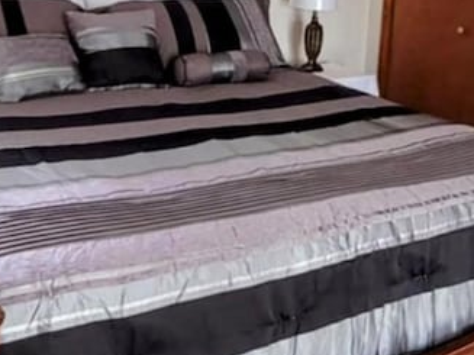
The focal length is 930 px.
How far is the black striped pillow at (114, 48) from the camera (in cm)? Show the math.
Edge pixels: (71, 40), (158, 40)
True size ≈ 31.6 cm
Size in the image = 158 - 71 = 87 px
Distance from the camera = focal length * true size / size in the image = 930 * 31.6 / 87 = 337.8 cm
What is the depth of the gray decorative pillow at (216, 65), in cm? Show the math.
Edge pixels: (172, 71), (271, 64)
True size ≈ 37.4 cm
Size in the image = sqrt((271 - 172)^2 + (71 - 64)^2) = 99 px
Distance from the camera = focal length * true size / size in the image = 930 * 37.4 / 99 = 351.3 cm
